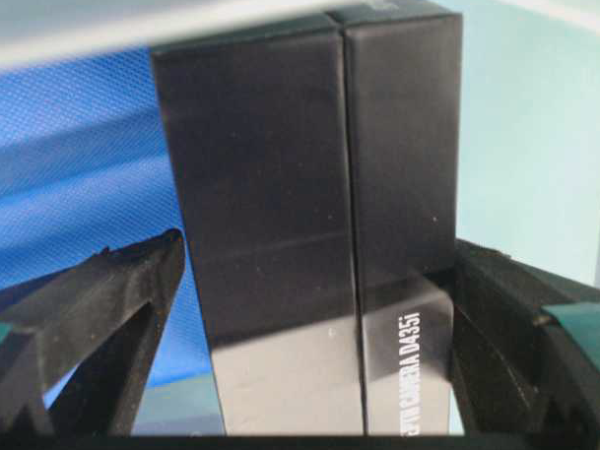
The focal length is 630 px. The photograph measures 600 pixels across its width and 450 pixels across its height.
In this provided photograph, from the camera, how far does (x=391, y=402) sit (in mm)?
135

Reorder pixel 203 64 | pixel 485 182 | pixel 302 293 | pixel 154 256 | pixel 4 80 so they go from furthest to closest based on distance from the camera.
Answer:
pixel 485 182 → pixel 4 80 → pixel 154 256 → pixel 302 293 → pixel 203 64

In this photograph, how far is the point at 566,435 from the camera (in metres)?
0.086

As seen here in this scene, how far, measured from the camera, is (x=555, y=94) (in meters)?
0.226

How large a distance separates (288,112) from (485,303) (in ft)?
0.149

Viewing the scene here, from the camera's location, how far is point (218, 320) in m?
0.117

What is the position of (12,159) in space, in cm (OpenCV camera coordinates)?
(-8.6, -2.0, 18.5)

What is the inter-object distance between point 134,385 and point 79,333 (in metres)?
0.032

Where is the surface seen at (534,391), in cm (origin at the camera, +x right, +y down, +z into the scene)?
(3.3, 2.3, 8.8)

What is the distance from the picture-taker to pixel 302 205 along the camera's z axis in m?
0.110

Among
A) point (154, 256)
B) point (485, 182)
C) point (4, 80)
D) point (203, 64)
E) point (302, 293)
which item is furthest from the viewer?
point (485, 182)

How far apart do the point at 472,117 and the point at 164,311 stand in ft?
0.433

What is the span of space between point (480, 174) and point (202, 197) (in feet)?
0.501

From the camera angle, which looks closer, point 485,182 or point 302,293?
point 302,293

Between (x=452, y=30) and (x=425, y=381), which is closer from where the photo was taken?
(x=452, y=30)

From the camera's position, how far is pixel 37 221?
0.642ft

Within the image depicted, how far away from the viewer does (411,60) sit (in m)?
0.102

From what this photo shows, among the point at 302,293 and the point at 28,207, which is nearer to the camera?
the point at 302,293

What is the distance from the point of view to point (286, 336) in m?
0.122

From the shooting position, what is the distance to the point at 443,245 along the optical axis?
121 millimetres

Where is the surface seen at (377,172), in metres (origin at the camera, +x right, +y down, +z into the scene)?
(0.014, -0.009, 0.111)

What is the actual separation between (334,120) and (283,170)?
0.47 inches

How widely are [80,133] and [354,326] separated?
0.110 m
